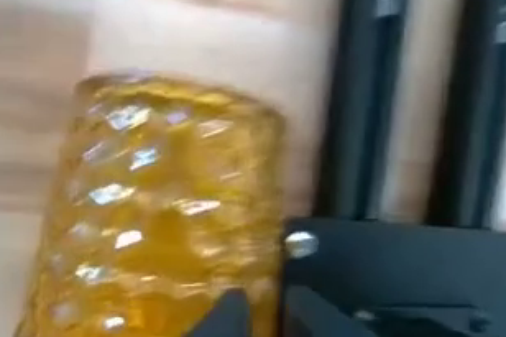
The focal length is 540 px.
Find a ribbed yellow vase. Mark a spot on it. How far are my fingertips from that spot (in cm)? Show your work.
Where the fingertips would meet: pixel (269, 310), depth ≈ 10.9 cm
Ribbed yellow vase: pixel (161, 226), depth ≈ 12.8 cm
Ahead = object depth - fingertip depth = 12.8 - 10.9 = 1.9 cm
Right of the fingertips ≈ -2.4 cm
Down from the fingertips ≈ -1.7 cm
Straight-line distance = sqrt(ahead^2 + right^2 + down^2) = sqrt(1.9^2 + (-2.4)^2 + (-1.7)^2) = 3.5 cm
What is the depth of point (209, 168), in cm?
13.1
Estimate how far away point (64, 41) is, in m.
0.171
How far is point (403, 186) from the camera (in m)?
0.220
